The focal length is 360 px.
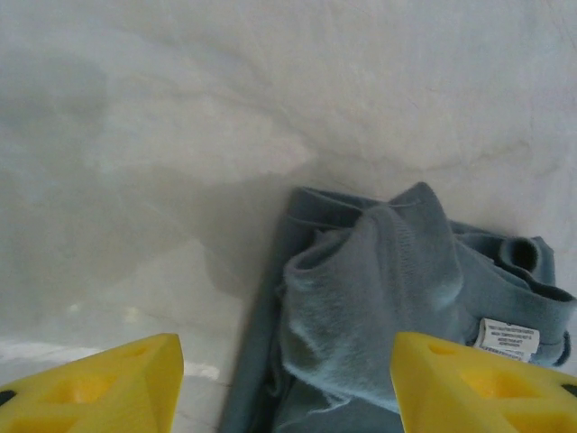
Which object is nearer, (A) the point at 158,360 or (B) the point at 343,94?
(A) the point at 158,360

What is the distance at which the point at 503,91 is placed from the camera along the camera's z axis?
0.649 feet

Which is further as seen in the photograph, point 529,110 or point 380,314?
point 529,110

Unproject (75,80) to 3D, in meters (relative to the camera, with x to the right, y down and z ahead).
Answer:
(-0.054, -0.036, 0.092)

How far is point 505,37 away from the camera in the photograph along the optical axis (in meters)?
0.18

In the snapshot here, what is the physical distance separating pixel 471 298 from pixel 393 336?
0.06 m

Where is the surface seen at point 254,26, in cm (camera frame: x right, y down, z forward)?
(-0.9, -6.1, 11.3)

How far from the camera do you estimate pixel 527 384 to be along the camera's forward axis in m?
0.07

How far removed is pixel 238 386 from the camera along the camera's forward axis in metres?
0.15

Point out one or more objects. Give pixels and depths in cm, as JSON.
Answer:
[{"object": "desk", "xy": [235, 153], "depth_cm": 12.1}]

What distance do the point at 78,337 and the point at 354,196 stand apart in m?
0.12

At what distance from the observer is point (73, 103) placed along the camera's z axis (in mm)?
93

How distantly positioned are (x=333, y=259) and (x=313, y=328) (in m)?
0.02

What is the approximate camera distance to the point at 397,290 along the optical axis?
0.12 m

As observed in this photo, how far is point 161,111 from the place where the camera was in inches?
4.13

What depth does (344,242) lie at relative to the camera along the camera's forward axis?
0.371 ft

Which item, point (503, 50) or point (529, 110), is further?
point (529, 110)

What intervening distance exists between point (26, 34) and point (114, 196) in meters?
0.04
